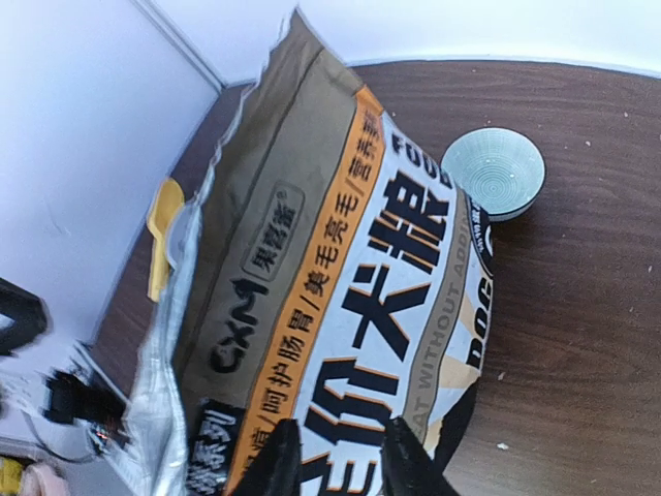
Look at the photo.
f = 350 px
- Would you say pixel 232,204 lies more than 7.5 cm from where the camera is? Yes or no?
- Yes
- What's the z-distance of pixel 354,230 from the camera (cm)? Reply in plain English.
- Seen from the camera, pixel 354,230 lies at a depth of 15.9 cm.
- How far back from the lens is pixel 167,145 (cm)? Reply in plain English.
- The range from the camera to pixel 167,145 is 74.4 cm.
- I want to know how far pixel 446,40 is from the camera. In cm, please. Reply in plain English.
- The distance between the lens and pixel 446,40 is 49.6 cm.
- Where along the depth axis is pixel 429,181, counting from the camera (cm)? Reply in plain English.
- Pixel 429,181 is at a depth of 18.0 cm.
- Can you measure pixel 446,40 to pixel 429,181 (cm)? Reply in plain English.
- Pixel 429,181 lies at a distance from pixel 446,40 of about 46.2 cm.
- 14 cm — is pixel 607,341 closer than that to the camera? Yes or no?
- No
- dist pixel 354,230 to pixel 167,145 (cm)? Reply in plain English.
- The 3D distance between pixel 354,230 and pixel 167,145 comes to 74.8 cm.
